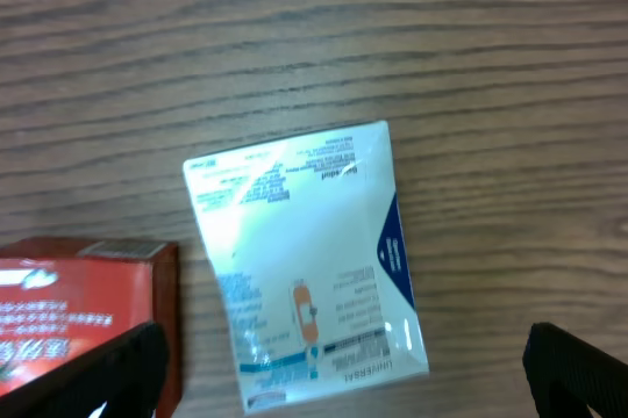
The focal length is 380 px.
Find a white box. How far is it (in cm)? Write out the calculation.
Location: (295, 203)
Edges: (283, 139), (338, 391)
Size in pixels = √((338 − 283)² + (391 − 139)²) = 258 px
Real size ≈ 10.6 cm
Depth = focal length × real size ÷ size in pixels = 380 × 10.6 ÷ 258 = 15.6 cm
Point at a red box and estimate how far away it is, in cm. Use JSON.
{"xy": [69, 289], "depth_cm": 15.5}
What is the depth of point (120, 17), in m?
0.168
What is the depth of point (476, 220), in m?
0.189
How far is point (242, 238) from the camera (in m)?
0.145
